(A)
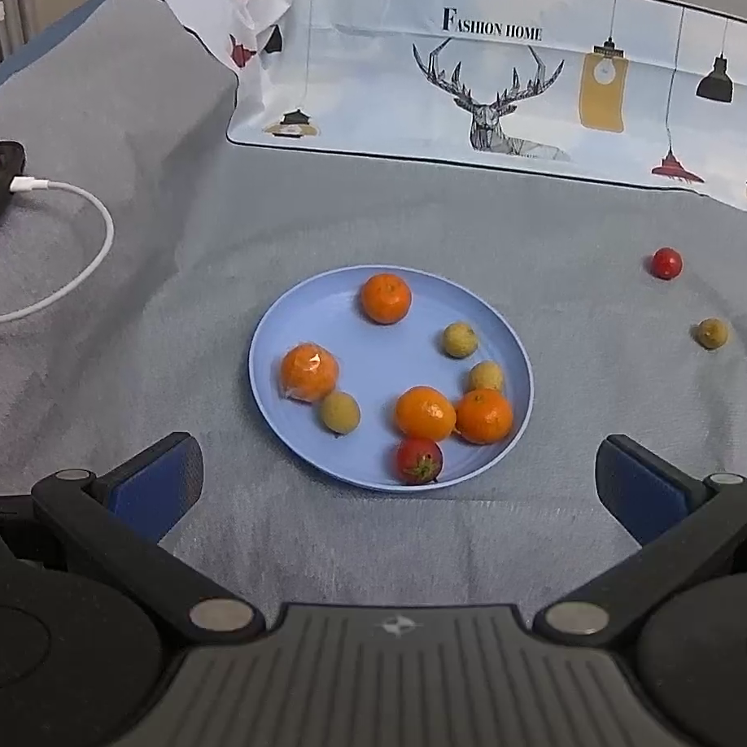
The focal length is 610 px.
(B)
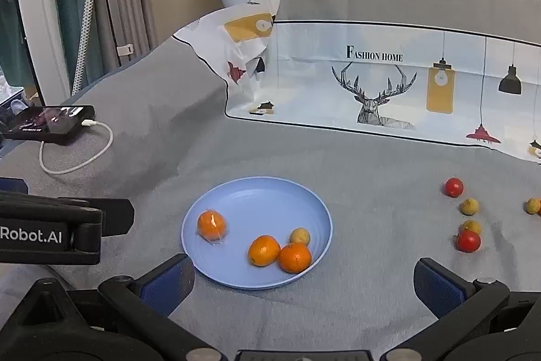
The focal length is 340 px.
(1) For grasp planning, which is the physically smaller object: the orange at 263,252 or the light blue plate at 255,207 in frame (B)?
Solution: the orange
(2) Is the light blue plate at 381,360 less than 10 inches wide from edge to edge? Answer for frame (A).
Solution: yes
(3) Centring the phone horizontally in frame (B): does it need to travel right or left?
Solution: right
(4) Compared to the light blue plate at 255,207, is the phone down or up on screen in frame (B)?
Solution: up
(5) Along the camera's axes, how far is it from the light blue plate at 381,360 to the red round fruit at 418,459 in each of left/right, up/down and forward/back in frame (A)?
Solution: right: 1.0 inches; down: 2.0 inches; back: 3.3 inches
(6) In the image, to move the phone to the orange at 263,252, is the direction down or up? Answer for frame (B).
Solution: down
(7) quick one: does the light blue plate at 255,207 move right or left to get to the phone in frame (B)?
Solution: left
